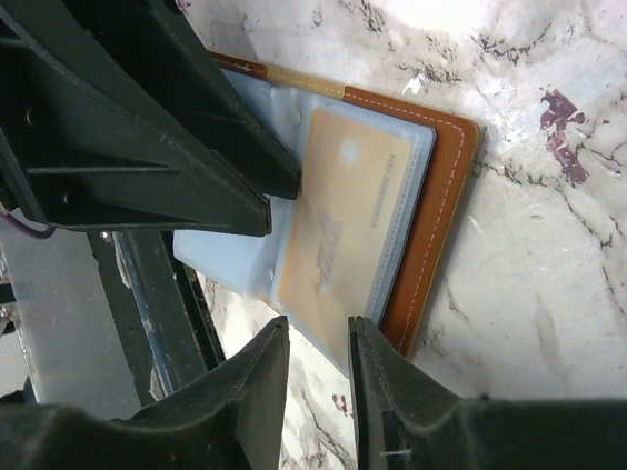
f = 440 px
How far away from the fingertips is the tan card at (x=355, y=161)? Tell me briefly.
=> Measured from the fingertips, the tan card at (x=355, y=161) is 5.8 centimetres away.
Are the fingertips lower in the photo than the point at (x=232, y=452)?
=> No.
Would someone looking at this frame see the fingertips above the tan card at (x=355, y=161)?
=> No.
